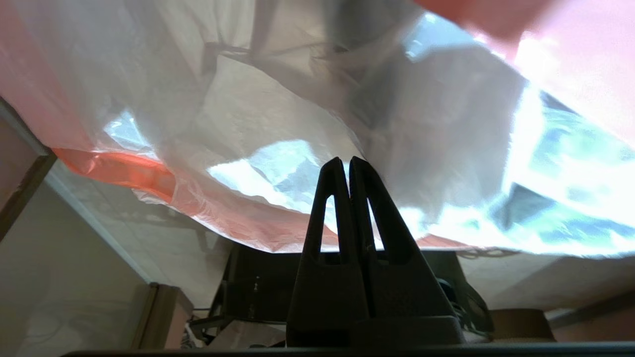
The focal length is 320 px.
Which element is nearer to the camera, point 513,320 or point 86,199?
point 86,199

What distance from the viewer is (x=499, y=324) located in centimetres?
107.0

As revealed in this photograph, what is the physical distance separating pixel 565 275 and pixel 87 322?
1224 millimetres

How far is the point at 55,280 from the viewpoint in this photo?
2.040 ft

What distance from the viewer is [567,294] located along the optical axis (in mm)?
991

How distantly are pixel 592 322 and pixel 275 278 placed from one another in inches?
44.92

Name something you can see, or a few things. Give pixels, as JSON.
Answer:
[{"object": "film", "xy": [278, 124]}]

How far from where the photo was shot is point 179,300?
0.98m

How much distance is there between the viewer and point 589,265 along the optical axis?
84.9 cm

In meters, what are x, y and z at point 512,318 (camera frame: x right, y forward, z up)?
(0.670, 1.093, -0.462)

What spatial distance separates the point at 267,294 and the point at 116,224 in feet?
1.64

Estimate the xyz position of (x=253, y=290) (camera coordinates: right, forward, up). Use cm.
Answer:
(-9.3, 47.4, -15.9)

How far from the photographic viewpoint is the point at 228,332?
0.51 meters

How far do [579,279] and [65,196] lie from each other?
4.315ft

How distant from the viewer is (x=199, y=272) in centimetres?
87.5

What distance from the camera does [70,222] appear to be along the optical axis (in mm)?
665

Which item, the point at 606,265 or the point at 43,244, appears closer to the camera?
the point at 43,244
